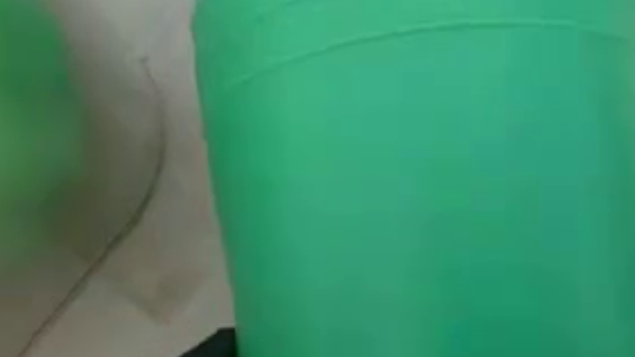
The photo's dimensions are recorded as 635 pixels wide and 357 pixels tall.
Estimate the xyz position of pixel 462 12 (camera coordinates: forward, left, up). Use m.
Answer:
(0.078, -0.016, 0.018)

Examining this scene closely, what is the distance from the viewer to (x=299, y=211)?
8.2cm

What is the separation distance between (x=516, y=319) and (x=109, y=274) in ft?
0.344

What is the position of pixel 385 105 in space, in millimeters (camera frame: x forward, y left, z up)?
(78, -7, 8)

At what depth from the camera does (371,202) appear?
7.8 cm

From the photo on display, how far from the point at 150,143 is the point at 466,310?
10.0cm

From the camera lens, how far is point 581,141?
78 millimetres

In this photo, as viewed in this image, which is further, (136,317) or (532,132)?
(136,317)

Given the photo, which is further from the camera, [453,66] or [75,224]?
[75,224]

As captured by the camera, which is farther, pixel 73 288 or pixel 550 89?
pixel 73 288

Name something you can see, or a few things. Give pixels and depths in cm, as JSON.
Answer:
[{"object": "green bottle", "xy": [455, 154], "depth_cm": 7.5}]

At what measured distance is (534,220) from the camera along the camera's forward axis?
75 millimetres

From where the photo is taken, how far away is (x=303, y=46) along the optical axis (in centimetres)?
8.2

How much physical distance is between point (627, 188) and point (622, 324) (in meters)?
0.016

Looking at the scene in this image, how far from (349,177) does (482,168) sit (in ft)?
0.047

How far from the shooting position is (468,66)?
77mm

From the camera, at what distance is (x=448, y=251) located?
7.5 centimetres

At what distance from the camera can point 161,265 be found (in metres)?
0.155
